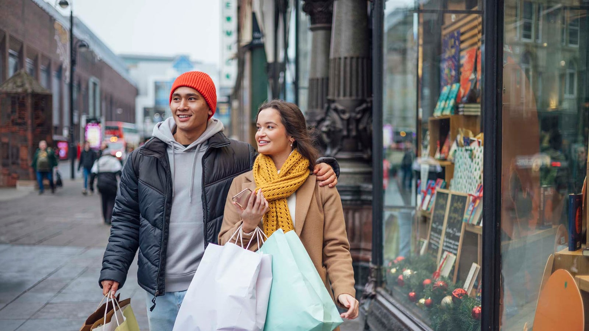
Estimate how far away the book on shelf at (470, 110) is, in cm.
454.7
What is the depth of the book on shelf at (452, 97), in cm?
489.5
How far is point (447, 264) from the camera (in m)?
4.516
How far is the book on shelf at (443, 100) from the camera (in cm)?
514.8
